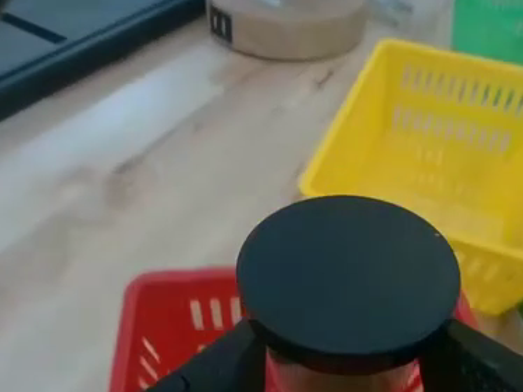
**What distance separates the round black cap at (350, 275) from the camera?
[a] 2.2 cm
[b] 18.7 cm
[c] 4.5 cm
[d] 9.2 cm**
[d] 9.2 cm

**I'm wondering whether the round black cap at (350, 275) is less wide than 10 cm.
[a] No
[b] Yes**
[b] Yes

